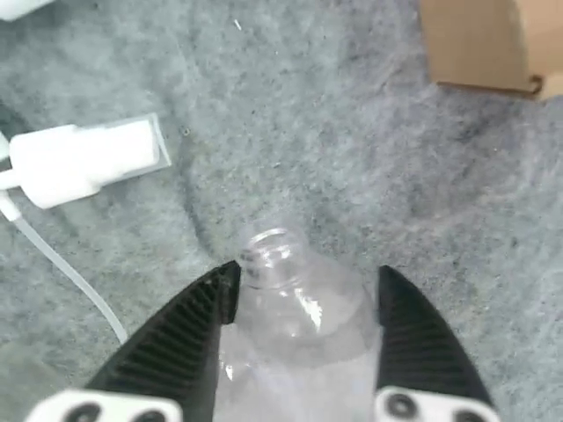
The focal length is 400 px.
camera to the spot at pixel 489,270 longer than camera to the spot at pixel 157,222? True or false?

true

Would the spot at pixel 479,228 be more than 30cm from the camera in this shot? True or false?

false

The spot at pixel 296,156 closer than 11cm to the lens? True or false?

false

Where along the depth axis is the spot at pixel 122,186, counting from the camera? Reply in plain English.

The spot at pixel 122,186 has a depth from the camera of 14.7cm.

